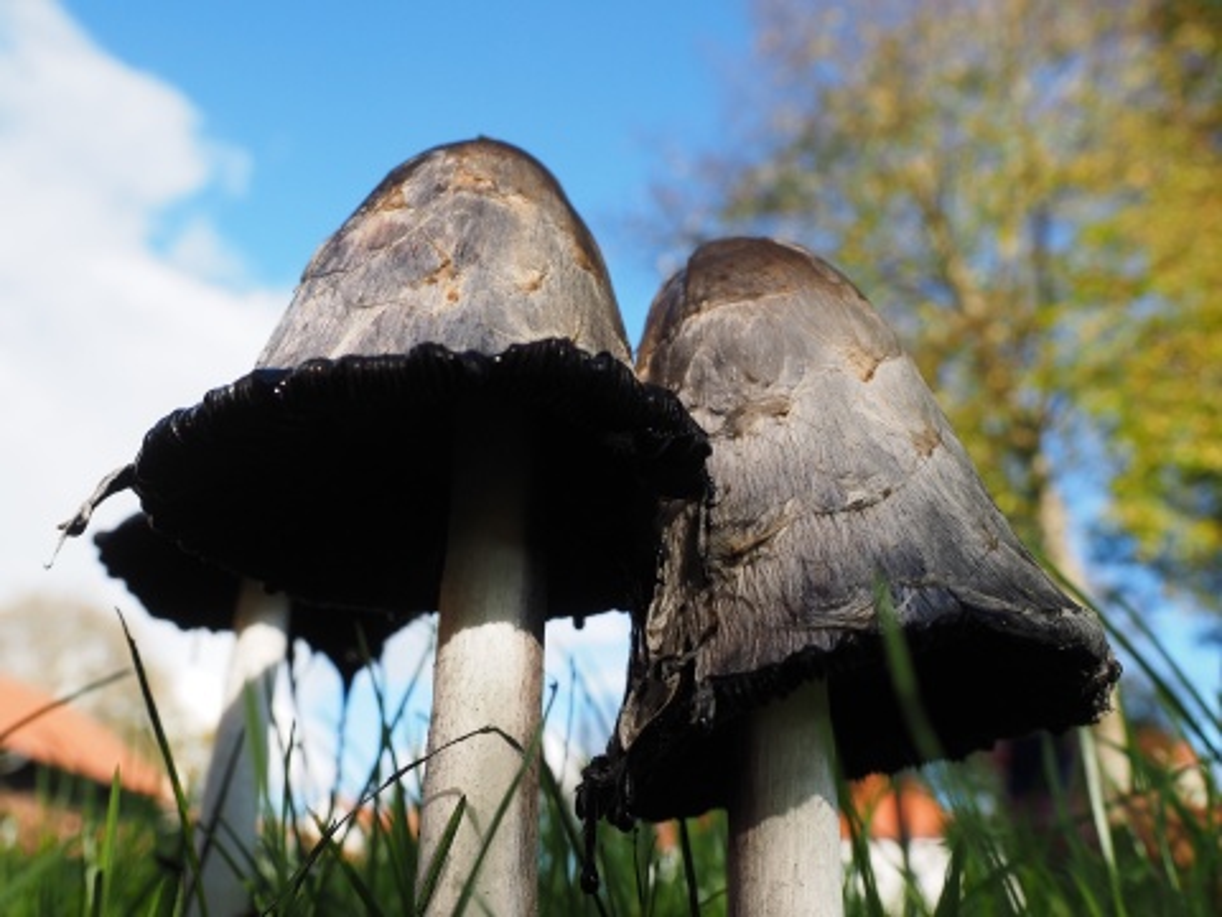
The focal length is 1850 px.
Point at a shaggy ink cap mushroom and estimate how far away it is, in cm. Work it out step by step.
Pixel: (406, 396)
Opposite edges: (70, 533), (619, 324)
Span in pixels = √((619 − 70)² + (533 − 324)²) = 587 px
True span ≈ 5.8 cm
Depth = focal length × true span ÷ span in pixels = 1850 × 5.8 ÷ 587 = 18.3 cm
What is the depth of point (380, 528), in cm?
21.1
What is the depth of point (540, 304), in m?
0.175
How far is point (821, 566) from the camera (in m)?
0.165
